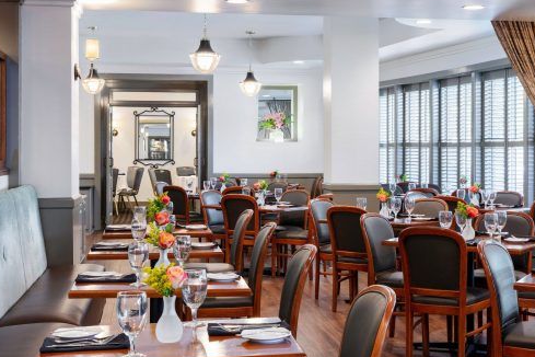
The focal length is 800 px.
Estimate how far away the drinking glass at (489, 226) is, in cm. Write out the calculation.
Edges: (490, 212), (490, 237)
True size ≈ 16.2 cm
Size in pixels = 237 - 212 = 25 px
Depth = focal length * true size / size in pixels = 800 * 16.2 / 25 = 518.4 cm
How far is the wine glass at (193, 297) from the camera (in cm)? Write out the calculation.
Edges: (195, 269), (195, 334)
True size ≈ 21.6 cm
Size in pixels = 334 - 269 = 65 px
Depth = focal length * true size / size in pixels = 800 * 21.6 / 65 = 265.8 cm
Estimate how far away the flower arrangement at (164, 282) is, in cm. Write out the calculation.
Edges: (143, 279), (184, 279)
True size ≈ 13.7 cm
Size in pixels = 184 - 143 = 41 px
Depth = focal length * true size / size in pixels = 800 * 13.7 / 41 = 267.3 cm
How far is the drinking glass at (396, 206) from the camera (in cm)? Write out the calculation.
Edges: (395, 195), (395, 218)
True size ≈ 19.0 cm
Size in pixels = 218 - 195 = 23 px
Depth = focal length * true size / size in pixels = 800 * 19.0 / 23 = 660.9 cm
